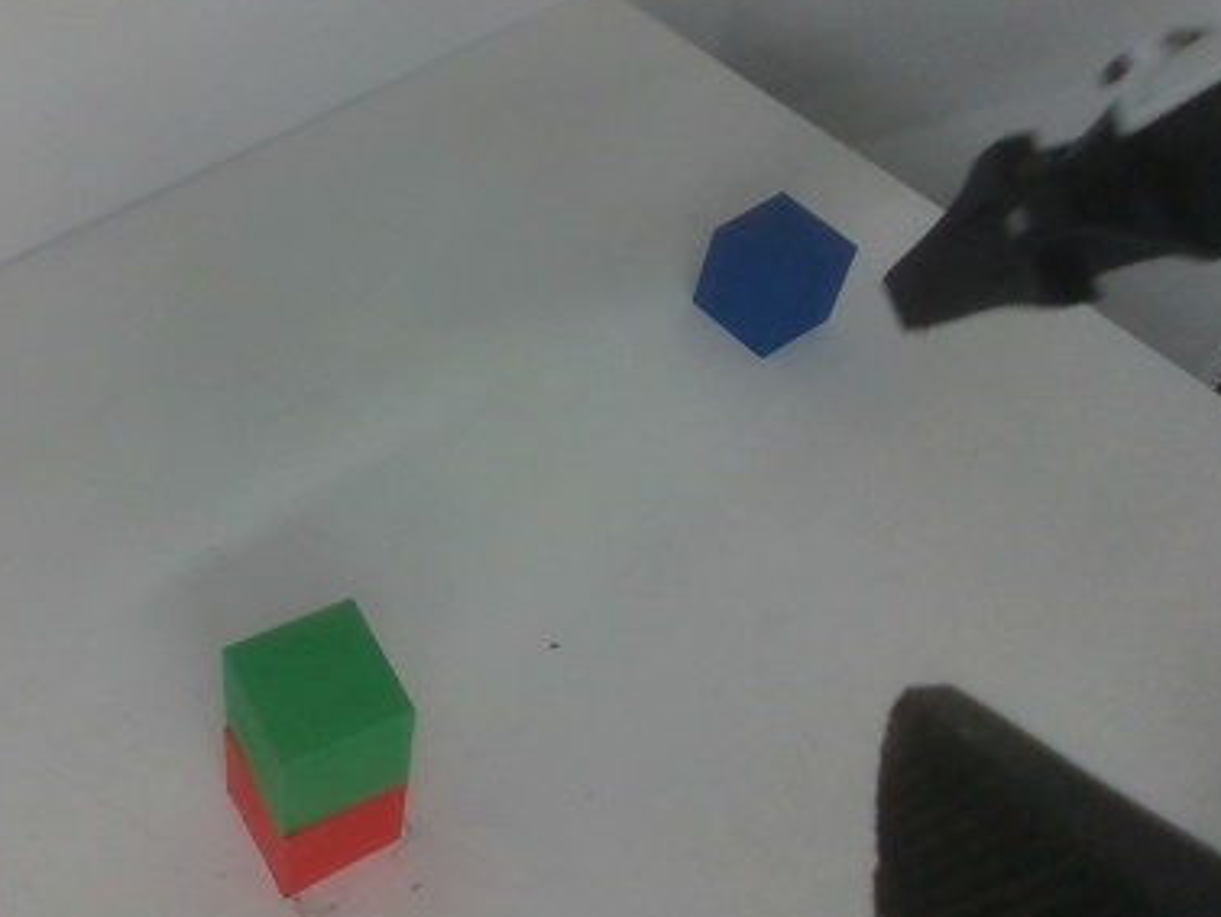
Imagine looking back at the camera from the far side of the scene. Would the blue cube near column 775, row 270 be on your left or right compared to the green cube near column 312, row 691?
left
To crop this photo so the blue cube near column 775, row 270 is cut out but the green cube near column 312, row 691 stays in, which side should be trimmed: right or left?
right
